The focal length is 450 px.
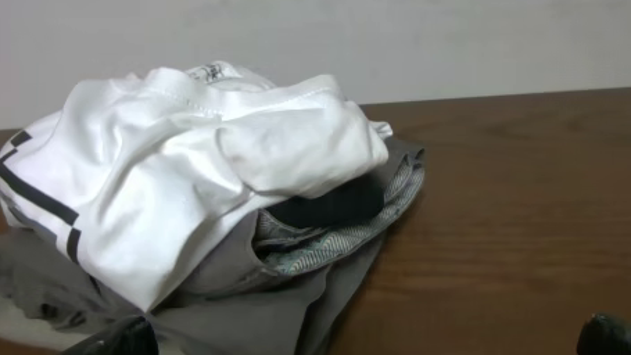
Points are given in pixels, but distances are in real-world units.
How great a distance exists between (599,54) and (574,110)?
0.308 feet

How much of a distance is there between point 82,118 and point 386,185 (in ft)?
0.677

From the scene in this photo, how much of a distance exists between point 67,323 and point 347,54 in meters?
0.431

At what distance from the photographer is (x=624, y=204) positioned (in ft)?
1.226

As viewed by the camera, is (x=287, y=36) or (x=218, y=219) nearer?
(x=218, y=219)

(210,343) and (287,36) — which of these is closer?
(210,343)

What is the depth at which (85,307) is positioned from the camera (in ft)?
0.868

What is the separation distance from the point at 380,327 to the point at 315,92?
163 millimetres

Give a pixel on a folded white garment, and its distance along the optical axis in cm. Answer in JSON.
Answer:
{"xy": [186, 167], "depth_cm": 24.6}

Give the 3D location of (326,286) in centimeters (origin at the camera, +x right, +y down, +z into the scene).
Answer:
(0.7, 6.6, 27.4)

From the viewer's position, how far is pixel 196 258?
0.242 metres

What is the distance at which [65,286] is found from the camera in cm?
25.5

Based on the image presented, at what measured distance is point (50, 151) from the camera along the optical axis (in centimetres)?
24.3

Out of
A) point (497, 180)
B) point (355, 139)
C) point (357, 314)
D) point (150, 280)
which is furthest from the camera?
point (497, 180)

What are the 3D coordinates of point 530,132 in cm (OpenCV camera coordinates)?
(25.4, -5.3, 50.6)

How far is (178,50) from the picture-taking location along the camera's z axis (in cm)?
60.1

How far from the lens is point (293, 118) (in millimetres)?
276

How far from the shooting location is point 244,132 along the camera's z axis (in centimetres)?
26.5
